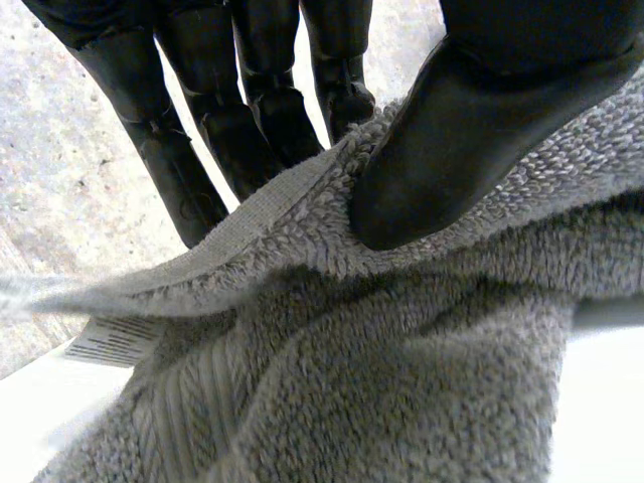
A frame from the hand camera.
1. How far into the scene is pixel (x=144, y=174), counting from the camera?
51.3 cm.
2. Which is closer: pixel (x=103, y=263), pixel (x=408, y=71)?
Pixel (x=103, y=263).
3. How far does pixel (x=84, y=83) lie from the point of view of this shot?
47.3 cm.
4. If you stretched a string from pixel (x=408, y=71) straight to pixel (x=49, y=200), how long would it be?
87.9 cm.
5. How far does pixel (x=144, y=174) sit from pixel (x=100, y=240)?
10.4 cm.
6. I want to know how far pixel (x=169, y=223) is from the camera.
53.0 cm.
7. How far from the camera would you say pixel (x=49, y=200) is?
43.3 cm.
